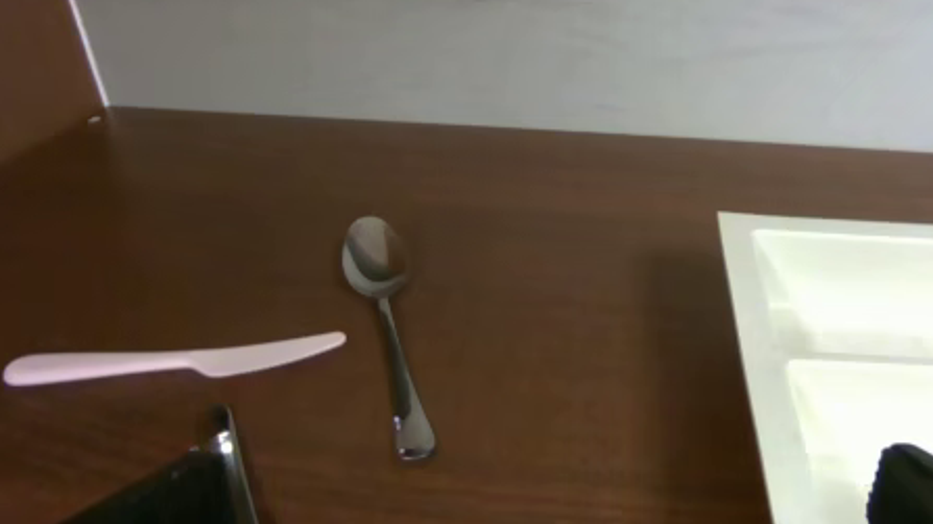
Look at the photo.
- lateral correction for the spoon @ <372, 251>: left
- fingertips → the white knife @ <42, 368> (cm): 38
- the spoon @ <372, 251> forward separation from fingertips along the tool axis (cm): 31
